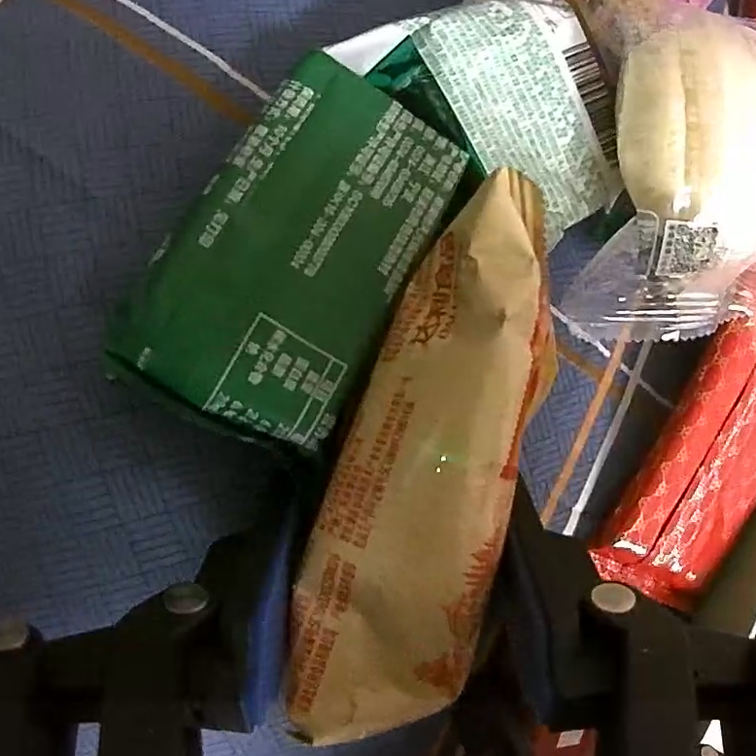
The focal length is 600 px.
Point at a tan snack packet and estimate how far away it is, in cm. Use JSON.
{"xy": [401, 560], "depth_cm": 8.9}
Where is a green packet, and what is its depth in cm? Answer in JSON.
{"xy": [256, 314], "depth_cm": 10.3}
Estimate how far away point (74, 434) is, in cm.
10.9
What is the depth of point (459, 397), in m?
0.094
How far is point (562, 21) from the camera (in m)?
0.131
